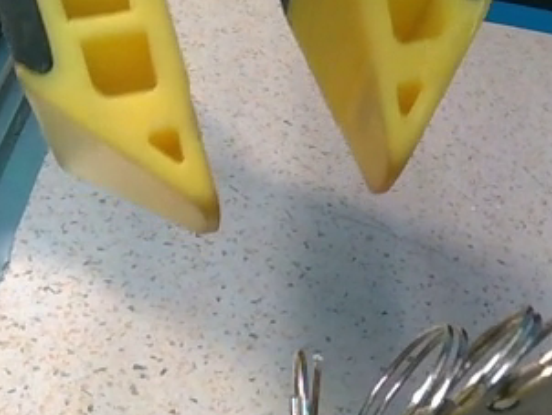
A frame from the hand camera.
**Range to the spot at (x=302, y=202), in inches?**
15.9 inches

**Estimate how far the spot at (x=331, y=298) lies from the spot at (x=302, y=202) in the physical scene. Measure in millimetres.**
70 millimetres

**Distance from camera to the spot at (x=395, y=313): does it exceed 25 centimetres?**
yep

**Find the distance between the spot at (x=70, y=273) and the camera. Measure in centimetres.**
33.4 centimetres

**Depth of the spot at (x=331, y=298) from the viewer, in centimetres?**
35.4 centimetres

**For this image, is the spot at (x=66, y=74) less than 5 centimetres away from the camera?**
nope

